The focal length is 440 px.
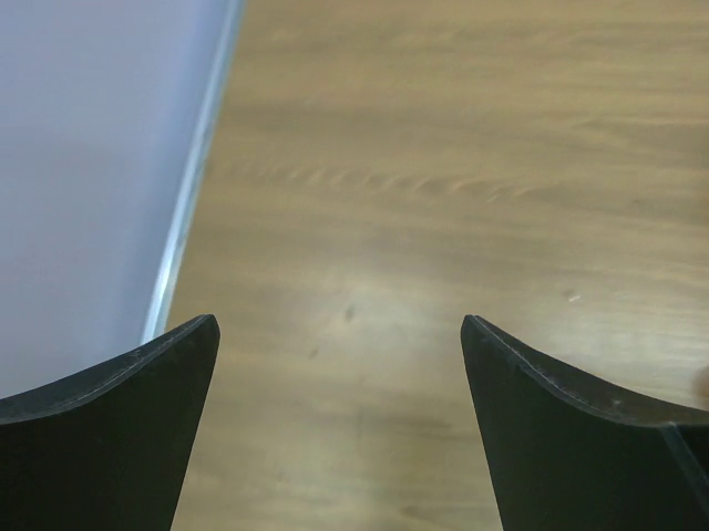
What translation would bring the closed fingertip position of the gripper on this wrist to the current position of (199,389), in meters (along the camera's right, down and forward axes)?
(-0.042, 0.018, -0.016)

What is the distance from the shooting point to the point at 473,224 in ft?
1.31

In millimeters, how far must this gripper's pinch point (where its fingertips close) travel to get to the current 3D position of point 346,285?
250

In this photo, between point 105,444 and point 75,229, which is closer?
point 105,444

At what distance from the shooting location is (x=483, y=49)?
0.44 meters

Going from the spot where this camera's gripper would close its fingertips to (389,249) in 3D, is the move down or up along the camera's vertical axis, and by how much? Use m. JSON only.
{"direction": "up", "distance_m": 0.038}

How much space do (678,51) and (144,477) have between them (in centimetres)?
54.4

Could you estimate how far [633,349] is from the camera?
36.1cm

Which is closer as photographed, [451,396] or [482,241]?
[451,396]

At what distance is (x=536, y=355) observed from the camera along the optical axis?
10.5 cm

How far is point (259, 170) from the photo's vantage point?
1.421ft

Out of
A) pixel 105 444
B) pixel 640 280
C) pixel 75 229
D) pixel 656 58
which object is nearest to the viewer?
pixel 105 444

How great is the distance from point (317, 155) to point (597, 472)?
39.9 centimetres

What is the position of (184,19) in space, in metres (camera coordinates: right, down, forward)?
(-0.182, -0.265, 0.452)

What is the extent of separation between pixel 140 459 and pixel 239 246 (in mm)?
334

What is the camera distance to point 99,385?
87 mm

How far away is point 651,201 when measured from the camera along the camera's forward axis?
0.39 metres

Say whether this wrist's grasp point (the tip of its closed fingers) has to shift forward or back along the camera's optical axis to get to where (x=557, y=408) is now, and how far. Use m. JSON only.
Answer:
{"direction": "back", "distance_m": 0.070}

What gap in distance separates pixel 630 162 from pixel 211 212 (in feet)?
1.32

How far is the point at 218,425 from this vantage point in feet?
1.26

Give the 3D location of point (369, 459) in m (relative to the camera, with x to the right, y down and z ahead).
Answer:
(0.010, 0.159, 0.364)

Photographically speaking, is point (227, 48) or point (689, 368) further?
point (227, 48)

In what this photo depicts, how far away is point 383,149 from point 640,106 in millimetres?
246

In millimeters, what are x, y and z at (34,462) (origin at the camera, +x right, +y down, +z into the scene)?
(-50, 30, 66)

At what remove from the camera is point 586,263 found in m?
0.38

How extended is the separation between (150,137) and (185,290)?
0.15 meters

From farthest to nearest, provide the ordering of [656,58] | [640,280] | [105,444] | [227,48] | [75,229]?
1. [227,48]
2. [656,58]
3. [640,280]
4. [75,229]
5. [105,444]
